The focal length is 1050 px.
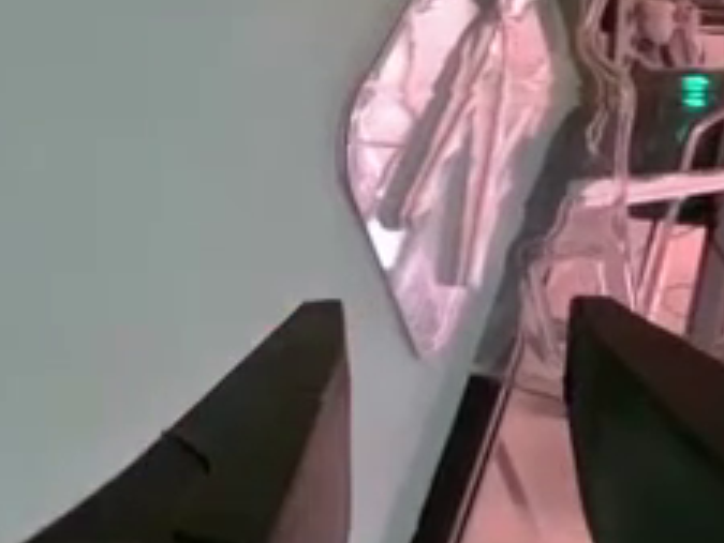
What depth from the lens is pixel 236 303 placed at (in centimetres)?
33.1

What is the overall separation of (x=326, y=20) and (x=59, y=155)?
5.36 inches

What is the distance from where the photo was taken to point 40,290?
25.3 cm

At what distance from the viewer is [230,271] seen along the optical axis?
0.325 m

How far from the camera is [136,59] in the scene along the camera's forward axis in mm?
274

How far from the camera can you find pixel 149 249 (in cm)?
28.9

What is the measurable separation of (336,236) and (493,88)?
5.98 inches

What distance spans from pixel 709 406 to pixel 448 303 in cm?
40.3

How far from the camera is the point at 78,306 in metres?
0.267

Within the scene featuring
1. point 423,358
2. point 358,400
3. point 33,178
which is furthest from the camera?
point 423,358

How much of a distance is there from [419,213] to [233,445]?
0.370 metres

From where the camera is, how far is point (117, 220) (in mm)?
275

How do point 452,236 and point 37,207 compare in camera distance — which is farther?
point 452,236

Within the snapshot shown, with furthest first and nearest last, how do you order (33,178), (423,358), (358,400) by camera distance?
(423,358) > (358,400) > (33,178)

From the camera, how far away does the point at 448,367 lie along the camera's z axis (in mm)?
495

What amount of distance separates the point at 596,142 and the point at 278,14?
326 mm

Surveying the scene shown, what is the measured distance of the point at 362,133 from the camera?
1.281 ft

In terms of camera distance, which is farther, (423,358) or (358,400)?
(423,358)

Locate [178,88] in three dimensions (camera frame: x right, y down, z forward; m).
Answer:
(-0.052, -0.052, 0.292)

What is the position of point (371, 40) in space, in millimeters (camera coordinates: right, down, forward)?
(4, -88, 391)

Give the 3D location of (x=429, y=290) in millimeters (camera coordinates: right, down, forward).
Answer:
(29, 8, 461)
